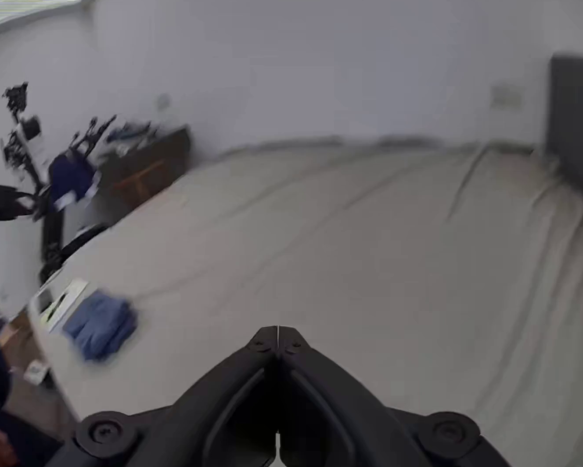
Query: Quick one: depth of the surface at (467, 342)?
Result: Approx. 33.2 cm.
Query: Which is nearest the camera out of the surface at (230, 41) and the surface at (150, 353)?
Result: The surface at (150, 353).
Query: What's the range from the camera to the surface at (368, 154)?
Result: Approx. 107.1 cm.
Query: Need depth of the surface at (268, 44) from the camera.
Result: Approx. 110.7 cm.
Query: What depth would a depth sensor at the camera report for the surface at (426, 116)?
Result: Approx. 103.6 cm.
Query: Camera distance of the surface at (349, 302)?
Result: Approx. 46.4 cm.
